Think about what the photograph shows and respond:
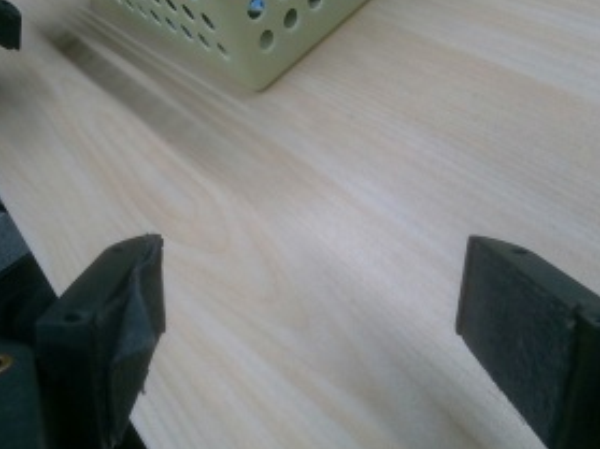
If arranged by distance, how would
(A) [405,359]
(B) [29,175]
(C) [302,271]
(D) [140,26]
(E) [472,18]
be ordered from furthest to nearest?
(D) [140,26]
(B) [29,175]
(E) [472,18]
(C) [302,271]
(A) [405,359]

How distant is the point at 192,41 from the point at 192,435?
0.184m

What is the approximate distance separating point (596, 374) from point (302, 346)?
0.303 ft

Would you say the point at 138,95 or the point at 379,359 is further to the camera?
the point at 138,95

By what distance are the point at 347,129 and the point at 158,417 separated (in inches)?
4.98

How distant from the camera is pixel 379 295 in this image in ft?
0.497

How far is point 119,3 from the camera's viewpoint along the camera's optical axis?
27.6cm

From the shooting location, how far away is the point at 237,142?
20.2cm

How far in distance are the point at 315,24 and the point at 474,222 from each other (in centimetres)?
12.0

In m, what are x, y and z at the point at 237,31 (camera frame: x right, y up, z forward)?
(-0.026, 0.079, 0.191)

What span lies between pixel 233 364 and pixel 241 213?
5.8cm

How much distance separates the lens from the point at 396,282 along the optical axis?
0.152 m

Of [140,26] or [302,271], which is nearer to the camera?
[302,271]

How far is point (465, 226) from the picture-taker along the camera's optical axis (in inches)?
6.11

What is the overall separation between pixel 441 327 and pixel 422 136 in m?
0.073

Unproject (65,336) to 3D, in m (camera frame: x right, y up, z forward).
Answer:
(-0.033, -0.016, 0.063)

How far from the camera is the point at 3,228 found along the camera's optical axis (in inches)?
47.90

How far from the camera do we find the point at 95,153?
8.87 inches

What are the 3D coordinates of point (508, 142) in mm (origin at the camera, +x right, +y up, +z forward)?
(71, 28, 166)

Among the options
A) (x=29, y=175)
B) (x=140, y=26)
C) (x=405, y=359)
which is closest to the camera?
(x=405, y=359)

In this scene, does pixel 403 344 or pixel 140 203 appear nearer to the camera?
pixel 403 344

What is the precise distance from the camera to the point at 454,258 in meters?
0.151

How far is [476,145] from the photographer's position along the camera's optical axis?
0.169 m
